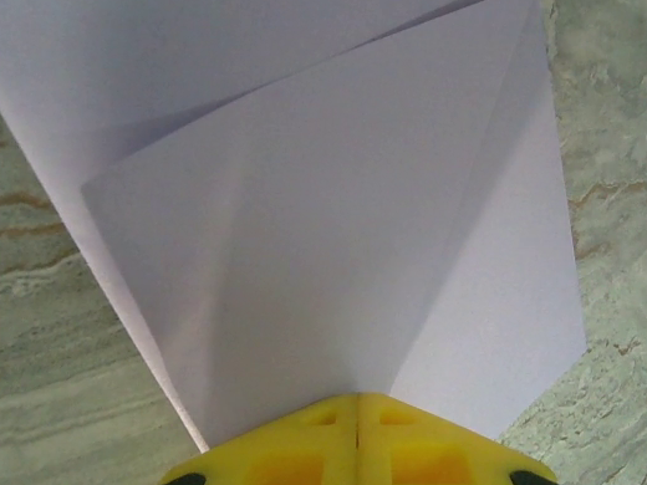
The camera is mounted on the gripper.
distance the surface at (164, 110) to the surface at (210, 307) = 3 centimeters
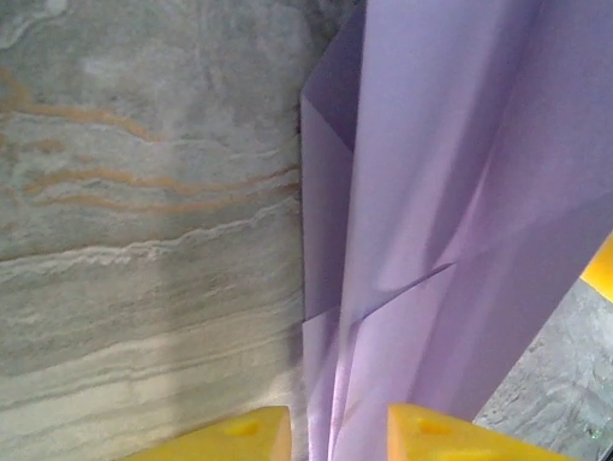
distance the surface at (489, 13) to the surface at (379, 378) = 9 centimeters
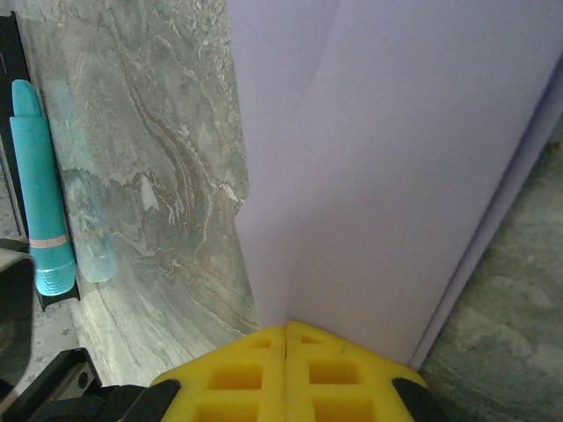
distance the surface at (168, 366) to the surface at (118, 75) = 16 centimeters
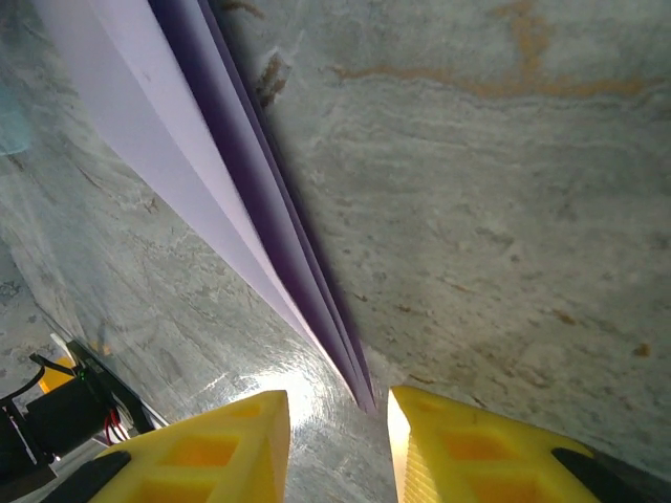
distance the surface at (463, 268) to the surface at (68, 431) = 45 centimeters
